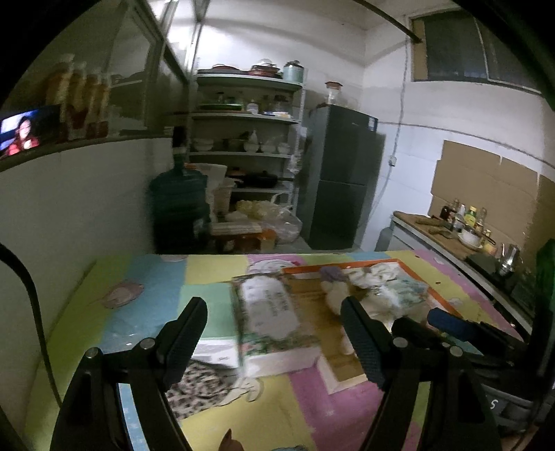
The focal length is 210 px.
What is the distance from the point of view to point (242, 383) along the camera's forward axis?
204mm

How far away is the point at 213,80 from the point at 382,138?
180.5 cm

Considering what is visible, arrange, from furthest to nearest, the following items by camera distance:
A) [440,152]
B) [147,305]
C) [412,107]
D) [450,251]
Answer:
[412,107], [440,152], [450,251], [147,305]

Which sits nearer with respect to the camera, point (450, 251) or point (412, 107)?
point (450, 251)

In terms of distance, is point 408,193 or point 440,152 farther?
point 408,193

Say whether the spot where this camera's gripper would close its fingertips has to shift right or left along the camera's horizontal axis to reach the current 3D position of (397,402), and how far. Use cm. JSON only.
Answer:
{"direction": "right", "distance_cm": 3.7}

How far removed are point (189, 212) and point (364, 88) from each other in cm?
255.7

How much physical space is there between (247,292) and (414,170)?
1.957 meters

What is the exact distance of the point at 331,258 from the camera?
1.619 feet

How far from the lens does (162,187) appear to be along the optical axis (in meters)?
0.818

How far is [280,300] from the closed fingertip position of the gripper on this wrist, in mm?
137

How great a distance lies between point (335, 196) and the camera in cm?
200.2

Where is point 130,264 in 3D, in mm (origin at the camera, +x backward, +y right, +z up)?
(-377, -311, -48)

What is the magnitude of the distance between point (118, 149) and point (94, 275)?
392 mm

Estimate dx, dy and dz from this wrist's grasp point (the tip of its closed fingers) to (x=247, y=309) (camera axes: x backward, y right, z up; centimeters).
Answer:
(-11.3, -3.3, -4.5)

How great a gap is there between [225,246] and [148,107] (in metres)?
0.887

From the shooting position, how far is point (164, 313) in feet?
0.931

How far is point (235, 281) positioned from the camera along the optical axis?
0.297m

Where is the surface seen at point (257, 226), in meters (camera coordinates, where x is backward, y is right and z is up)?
(-1.038, -0.086, 0.074)

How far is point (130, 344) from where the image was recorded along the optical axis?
217mm

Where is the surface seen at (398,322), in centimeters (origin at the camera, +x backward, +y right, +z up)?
(-12.9, 9.0, -5.9)

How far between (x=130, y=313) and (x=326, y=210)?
6.473ft

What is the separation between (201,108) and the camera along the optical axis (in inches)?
59.88

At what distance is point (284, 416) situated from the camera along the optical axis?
171 mm

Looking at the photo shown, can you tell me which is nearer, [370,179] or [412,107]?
[412,107]

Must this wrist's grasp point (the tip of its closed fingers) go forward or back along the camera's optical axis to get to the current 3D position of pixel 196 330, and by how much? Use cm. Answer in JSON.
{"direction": "back", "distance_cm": 3.5}

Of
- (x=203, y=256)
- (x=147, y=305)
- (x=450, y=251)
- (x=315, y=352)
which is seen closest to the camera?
(x=315, y=352)
